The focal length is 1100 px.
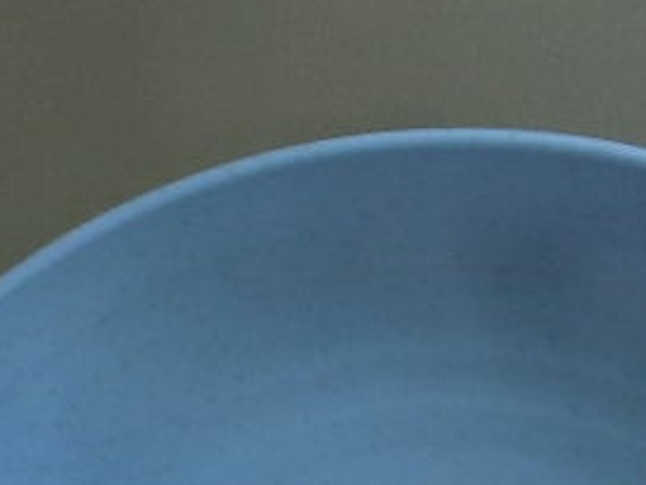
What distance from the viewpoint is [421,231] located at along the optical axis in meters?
0.167

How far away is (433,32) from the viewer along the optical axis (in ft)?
0.638

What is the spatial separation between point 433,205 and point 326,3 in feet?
0.171

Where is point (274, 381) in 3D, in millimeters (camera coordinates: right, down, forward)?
(-8, 23, 178)

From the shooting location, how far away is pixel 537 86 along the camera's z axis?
191 mm

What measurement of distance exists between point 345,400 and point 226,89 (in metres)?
0.060

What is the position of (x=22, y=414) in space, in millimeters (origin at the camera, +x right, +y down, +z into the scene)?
(-48, 28, 176)

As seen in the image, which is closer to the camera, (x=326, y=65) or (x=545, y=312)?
(x=545, y=312)

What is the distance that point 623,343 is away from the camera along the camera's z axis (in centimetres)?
17.0

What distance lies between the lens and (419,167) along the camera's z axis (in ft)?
0.526

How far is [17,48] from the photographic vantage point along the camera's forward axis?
203 millimetres

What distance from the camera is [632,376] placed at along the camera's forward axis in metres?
0.172

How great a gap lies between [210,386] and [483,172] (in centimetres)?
5.7

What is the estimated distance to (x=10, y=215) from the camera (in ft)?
0.649

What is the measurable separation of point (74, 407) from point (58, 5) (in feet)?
0.245

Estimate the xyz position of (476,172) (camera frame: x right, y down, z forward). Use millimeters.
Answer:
(22, -10, 160)

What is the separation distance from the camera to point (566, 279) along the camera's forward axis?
0.551 feet

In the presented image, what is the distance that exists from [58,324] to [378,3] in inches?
3.12

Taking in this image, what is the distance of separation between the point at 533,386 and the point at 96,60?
0.317 ft
